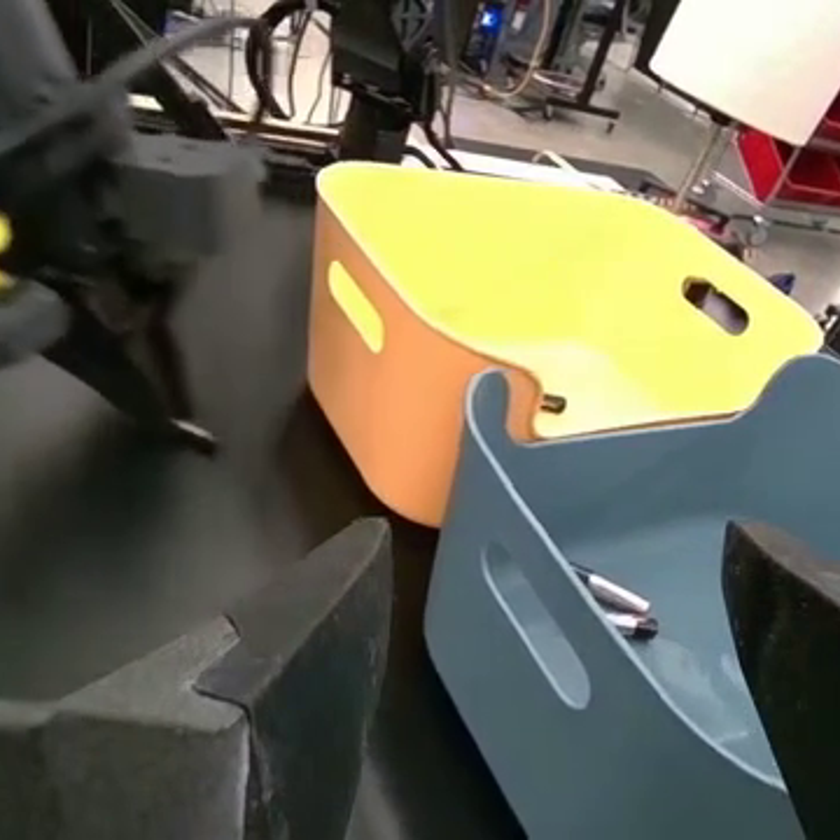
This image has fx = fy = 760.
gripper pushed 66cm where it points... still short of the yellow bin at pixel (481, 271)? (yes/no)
No
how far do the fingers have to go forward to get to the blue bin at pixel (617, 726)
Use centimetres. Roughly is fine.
7cm
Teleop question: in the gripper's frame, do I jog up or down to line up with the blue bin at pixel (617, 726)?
Down
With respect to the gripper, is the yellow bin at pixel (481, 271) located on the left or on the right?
Left
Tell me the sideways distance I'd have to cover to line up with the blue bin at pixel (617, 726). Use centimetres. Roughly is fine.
Right 3cm
